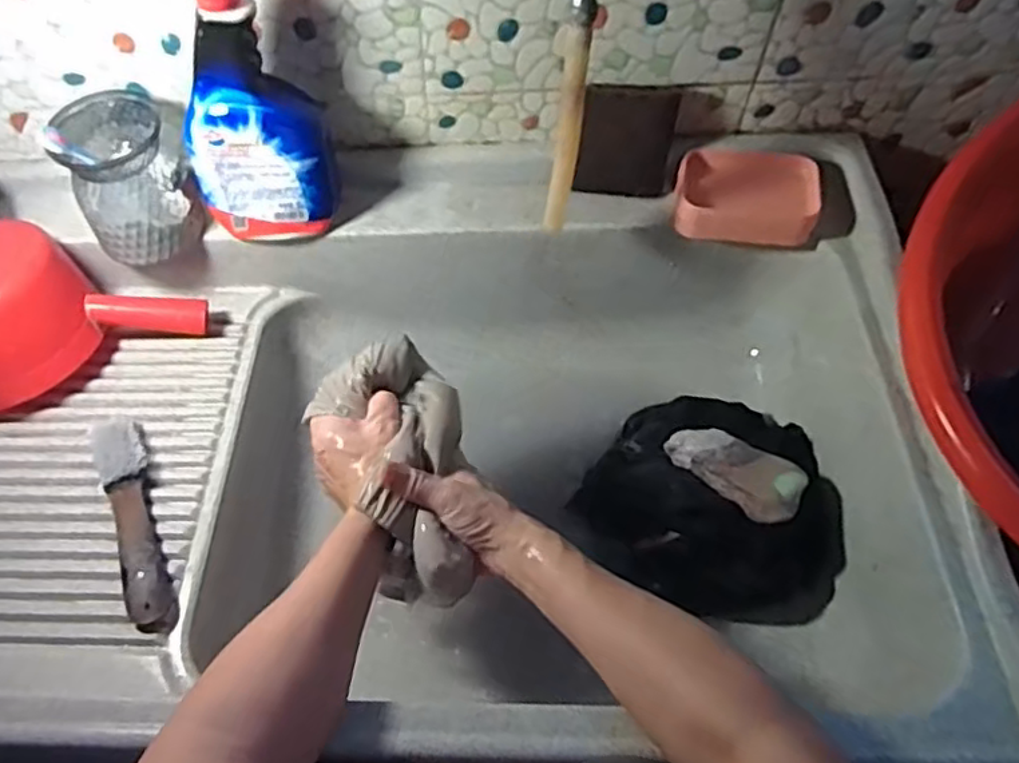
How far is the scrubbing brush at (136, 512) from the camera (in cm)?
62.8
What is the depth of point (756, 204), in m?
0.681
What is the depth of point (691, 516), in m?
0.642
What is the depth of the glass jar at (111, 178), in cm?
70.9
